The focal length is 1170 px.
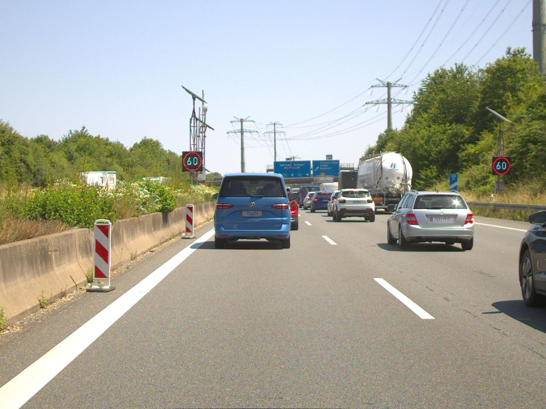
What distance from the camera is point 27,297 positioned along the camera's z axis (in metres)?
13.4

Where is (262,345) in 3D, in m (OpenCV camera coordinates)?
(-0.10, 1.35, 11.25)

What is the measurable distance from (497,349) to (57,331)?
14.7ft

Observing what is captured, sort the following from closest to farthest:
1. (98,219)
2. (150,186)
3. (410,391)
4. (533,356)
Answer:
1. (410,391)
2. (533,356)
3. (98,219)
4. (150,186)

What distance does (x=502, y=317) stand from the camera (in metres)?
13.9

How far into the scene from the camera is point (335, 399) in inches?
331

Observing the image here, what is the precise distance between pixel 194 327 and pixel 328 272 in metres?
8.19

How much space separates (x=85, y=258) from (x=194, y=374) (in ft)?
28.6

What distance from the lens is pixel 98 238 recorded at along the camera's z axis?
62.6 feet

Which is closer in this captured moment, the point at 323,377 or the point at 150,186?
the point at 323,377

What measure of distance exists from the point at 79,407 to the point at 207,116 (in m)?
62.9

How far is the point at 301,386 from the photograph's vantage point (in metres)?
8.93

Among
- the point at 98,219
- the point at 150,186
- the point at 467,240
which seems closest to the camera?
the point at 98,219

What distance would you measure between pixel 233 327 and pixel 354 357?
242 cm

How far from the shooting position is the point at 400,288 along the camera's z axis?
1758cm

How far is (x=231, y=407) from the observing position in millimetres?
8042

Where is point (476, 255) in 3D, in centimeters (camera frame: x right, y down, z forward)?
(450, 112, 2591)

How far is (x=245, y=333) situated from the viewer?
1204 centimetres

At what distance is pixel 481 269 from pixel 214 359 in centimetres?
1182

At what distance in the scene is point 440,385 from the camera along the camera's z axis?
9.03 m

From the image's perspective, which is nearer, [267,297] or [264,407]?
[264,407]

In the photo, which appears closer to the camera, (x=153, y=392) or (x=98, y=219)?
(x=153, y=392)

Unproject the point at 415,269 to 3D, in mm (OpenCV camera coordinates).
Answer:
(2620, 1192, 21597)
